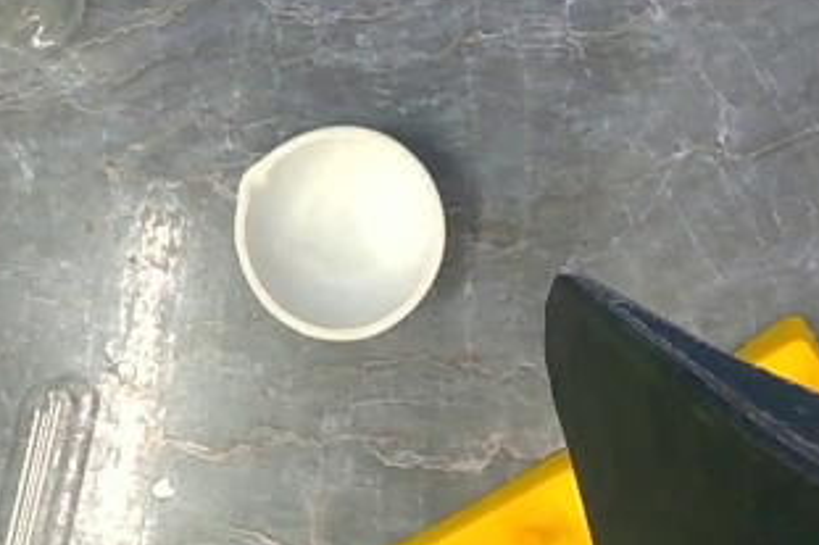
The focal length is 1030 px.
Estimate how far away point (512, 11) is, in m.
0.334
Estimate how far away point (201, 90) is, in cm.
35.5
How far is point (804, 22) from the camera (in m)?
0.314
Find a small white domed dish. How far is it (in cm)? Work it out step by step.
Location: (338, 211)
Endpoints: (339, 127), (339, 340)
Span in the image = 340 − 127 = 213 px
Actual span ≈ 6.5 cm
Depth = focal length × actual span / span in the image = 1030 × 6.5 / 213 = 31.4 cm
